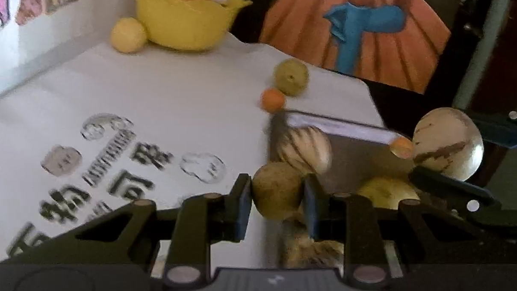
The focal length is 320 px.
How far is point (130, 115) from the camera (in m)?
0.323
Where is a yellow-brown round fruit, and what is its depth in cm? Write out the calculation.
Location: (277, 191)
Edges: (272, 219), (280, 162)
Size in the image = √((280 − 272)² + (219 − 162)²) = 58 px
Physical size ≈ 2.8 cm
Depth = focal length × physical size ÷ size in the image = 320 × 2.8 ÷ 58 = 15.4 cm
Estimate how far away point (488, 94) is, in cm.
84.1
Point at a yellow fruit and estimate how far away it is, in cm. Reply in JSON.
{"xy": [387, 192], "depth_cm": 23.6}
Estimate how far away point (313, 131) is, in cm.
30.1
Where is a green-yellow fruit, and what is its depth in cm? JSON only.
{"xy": [292, 76], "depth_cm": 46.3}
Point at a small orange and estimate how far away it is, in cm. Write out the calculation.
Location: (273, 100)
Edges: (261, 94), (283, 108)
Size in the image = √((283 − 261)² + (108 − 94)²) = 26 px
Physical size ≈ 3.4 cm
Depth = focal length × physical size ÷ size in the image = 320 × 3.4 ÷ 26 = 41.8 cm
